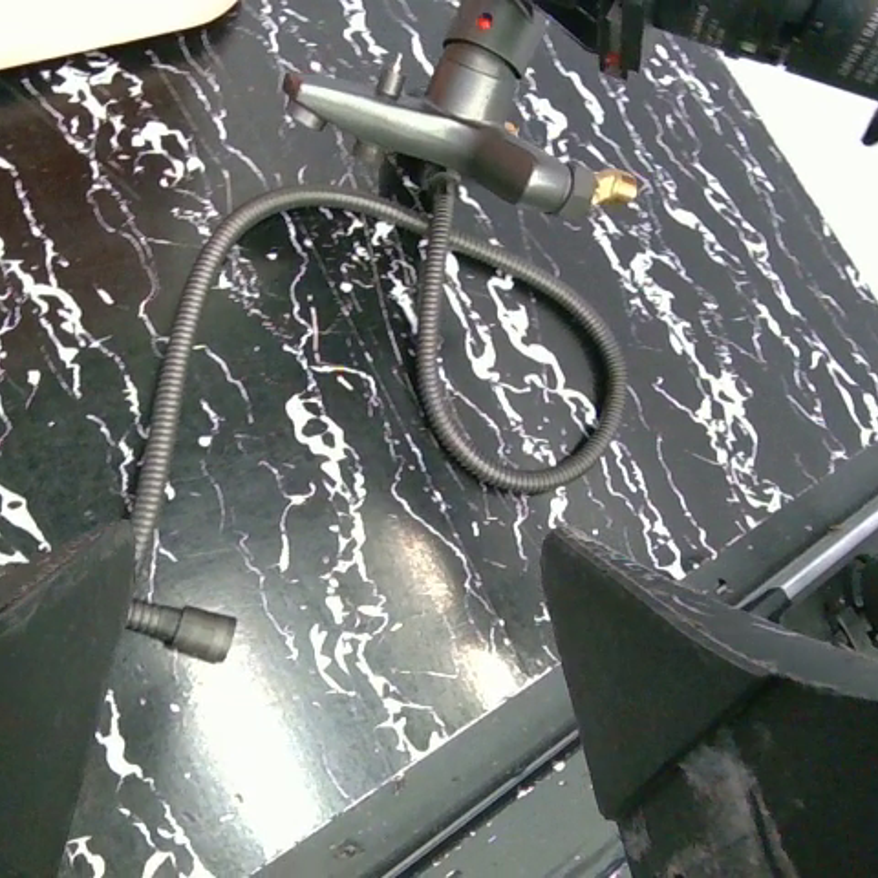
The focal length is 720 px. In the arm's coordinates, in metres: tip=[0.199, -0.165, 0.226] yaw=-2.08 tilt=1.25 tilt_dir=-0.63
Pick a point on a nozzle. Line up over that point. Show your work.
Nozzle: pixel (194, 631)
Where the gripper would land: (187, 632)
Gap right in the picture ≈ 0.002 m
Gap up in the picture ≈ 0.000 m
Picture right, in the arm's axes = (cos(yaw), sin(yaw)) = (cos(-2.08), sin(-2.08)) = (-0.487, -0.873)
Picture up, in the arm's axes = (-sin(yaw), cos(yaw)) = (0.873, -0.487)
Move = gap right * picture right + gap up * picture up = 0.002 * (-0.487, -0.873) + 0.000 * (0.873, -0.487) = (-0.001, -0.002) m
Goal = tip + move = (0.199, -0.165) + (-0.001, -0.002) = (0.198, -0.167) m
Length of the move = sqrt((-0.001)^2 + (-0.002)^2) = 0.002 m
Lined up before the move (within 0.02 m)? 0.002 < 0.02, so yes
